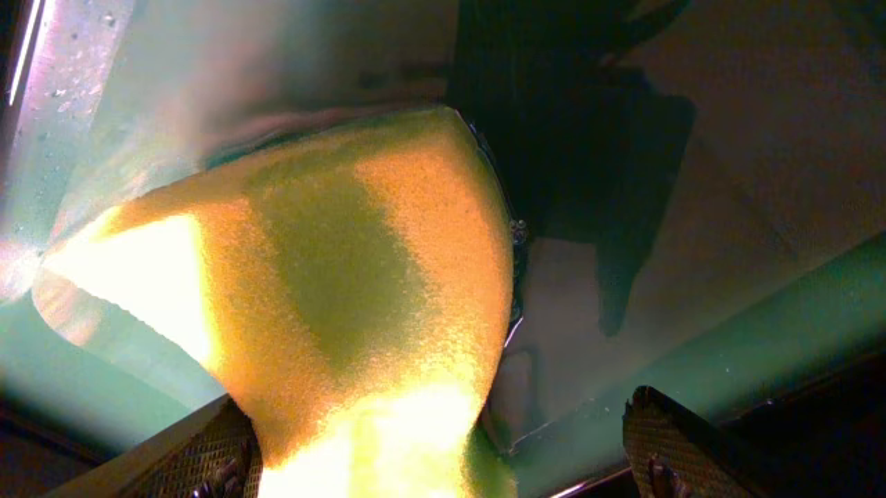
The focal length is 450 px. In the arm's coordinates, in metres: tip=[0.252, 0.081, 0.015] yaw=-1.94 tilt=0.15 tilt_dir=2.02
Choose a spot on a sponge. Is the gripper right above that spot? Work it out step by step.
Sponge: at (362, 278)
Spot straight below the gripper: (442, 408)
Gap right in the image ≈ -0.013 m
Gap up in the image ≈ 0.035 m
Image right, in the arm's axes = (cos(yaw), sin(yaw)) = (cos(-1.94), sin(-1.94)) = (-0.361, -0.933)
Image up, in the arm's axes = (-sin(yaw), cos(yaw)) = (0.933, -0.361)
Move = gap right × image right + gap up × image up = -0.013 × (-0.361, -0.933) + 0.035 × (0.933, -0.361) = (0.037, -0.001) m
New position = tip + move = (0.252, 0.081) + (0.037, -0.001) = (0.289, 0.080) m
Length of the move = √(0.037² + (-0.001)²) = 0.037 m
Lined up (within 0.02 m)? 0.037 ≥ 0.02, so no
